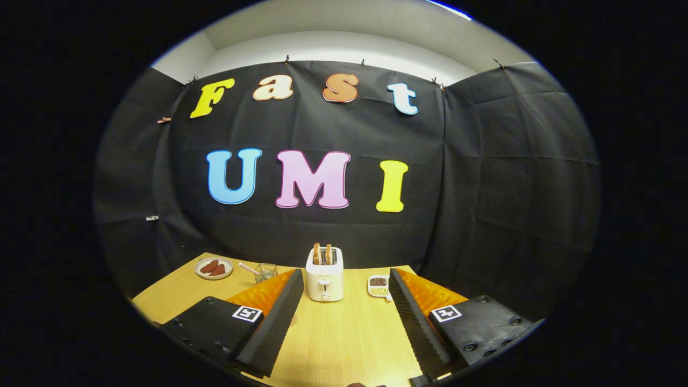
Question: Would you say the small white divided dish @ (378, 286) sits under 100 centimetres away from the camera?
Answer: yes

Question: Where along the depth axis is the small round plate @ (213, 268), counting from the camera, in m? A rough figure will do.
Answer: 0.56 metres

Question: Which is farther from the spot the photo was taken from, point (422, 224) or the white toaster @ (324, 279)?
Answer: point (422, 224)

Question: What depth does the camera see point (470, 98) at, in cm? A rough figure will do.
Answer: 71 centimetres

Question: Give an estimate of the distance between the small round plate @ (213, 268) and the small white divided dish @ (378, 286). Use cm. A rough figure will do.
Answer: 72 centimetres

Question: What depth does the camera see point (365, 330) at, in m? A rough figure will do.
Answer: 0.37 metres

